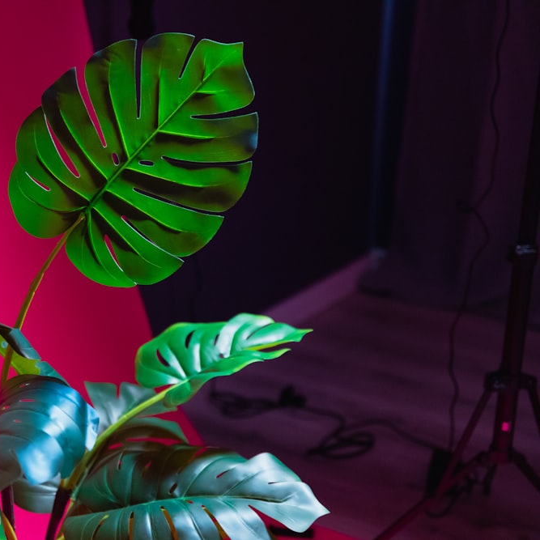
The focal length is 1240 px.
<question>The large green monstera leaf @ (138, 157) — how wide is it in reality? Tell me briefly.</question>
<answer>Around 19.0 centimeters across.</answer>
